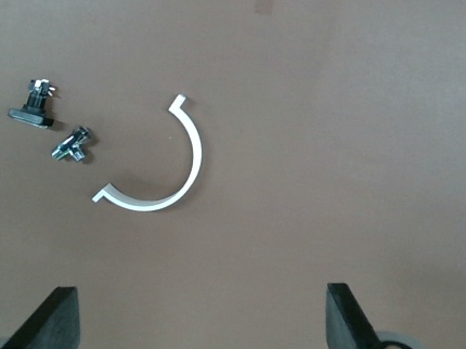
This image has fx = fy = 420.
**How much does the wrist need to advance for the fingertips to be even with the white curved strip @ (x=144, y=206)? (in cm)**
42

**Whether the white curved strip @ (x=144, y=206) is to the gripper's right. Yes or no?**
No

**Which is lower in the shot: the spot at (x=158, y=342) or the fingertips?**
The spot at (x=158, y=342)

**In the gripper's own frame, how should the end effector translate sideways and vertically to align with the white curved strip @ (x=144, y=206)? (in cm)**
11 to the left, 7 down

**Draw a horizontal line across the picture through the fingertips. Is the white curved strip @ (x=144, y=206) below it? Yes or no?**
No

